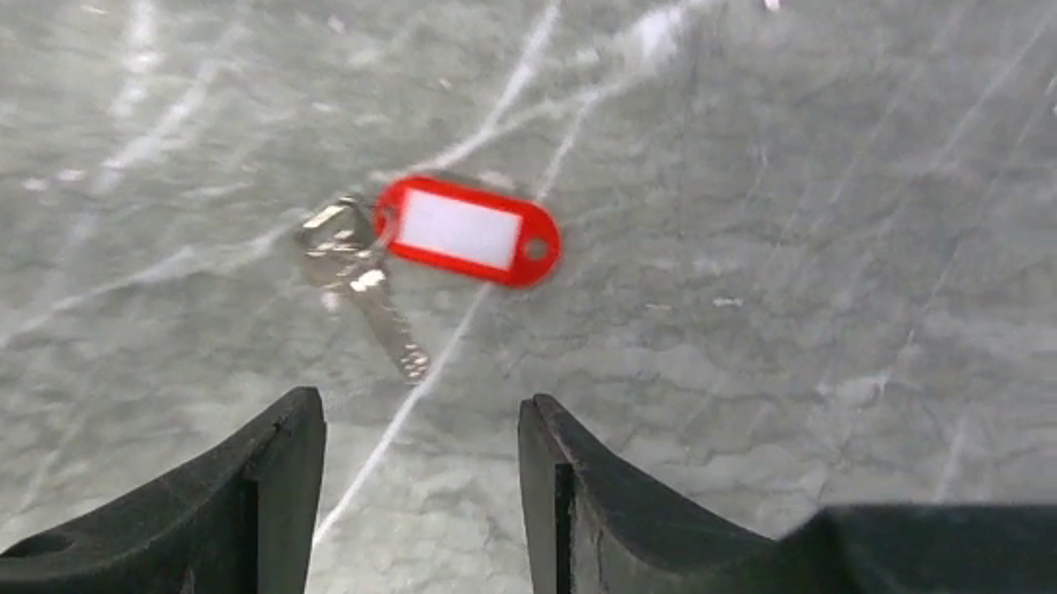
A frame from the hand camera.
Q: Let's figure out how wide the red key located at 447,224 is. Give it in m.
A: 0.023 meters
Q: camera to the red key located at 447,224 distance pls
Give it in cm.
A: 19.8 centimeters
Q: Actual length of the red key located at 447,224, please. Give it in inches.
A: 2.0 inches
